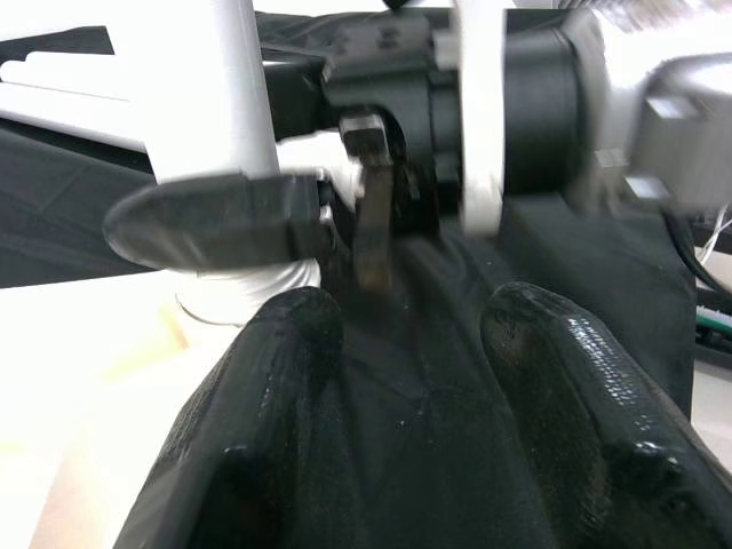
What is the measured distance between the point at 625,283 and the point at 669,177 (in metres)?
0.157

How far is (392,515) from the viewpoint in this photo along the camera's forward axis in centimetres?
16.0

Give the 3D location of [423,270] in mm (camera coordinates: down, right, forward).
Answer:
(-1, 29, 248)

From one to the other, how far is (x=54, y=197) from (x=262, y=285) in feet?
0.701

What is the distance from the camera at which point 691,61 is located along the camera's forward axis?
0.104m

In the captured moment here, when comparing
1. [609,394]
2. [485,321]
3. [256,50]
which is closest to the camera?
[609,394]

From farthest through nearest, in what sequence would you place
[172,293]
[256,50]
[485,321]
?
[172,293] > [256,50] > [485,321]

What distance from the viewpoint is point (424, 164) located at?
0.388ft

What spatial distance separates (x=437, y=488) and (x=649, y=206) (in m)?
0.116

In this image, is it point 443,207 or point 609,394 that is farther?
point 443,207

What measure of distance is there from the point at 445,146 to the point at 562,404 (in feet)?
0.240

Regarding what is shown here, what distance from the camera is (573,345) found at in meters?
0.067

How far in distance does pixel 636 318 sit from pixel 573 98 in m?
0.159

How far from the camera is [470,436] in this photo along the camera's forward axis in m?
0.181

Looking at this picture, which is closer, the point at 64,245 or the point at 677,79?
the point at 677,79

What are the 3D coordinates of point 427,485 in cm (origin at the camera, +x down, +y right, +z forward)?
(7.7, 2.1, 16.8)

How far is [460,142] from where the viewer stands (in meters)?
0.118

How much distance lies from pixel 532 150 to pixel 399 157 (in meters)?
0.035

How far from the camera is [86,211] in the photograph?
289mm

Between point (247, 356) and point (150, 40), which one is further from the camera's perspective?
point (150, 40)

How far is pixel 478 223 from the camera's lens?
5.06 inches

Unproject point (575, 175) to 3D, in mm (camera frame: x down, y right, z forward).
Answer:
(-26, 55, 124)

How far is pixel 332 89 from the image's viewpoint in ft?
0.394
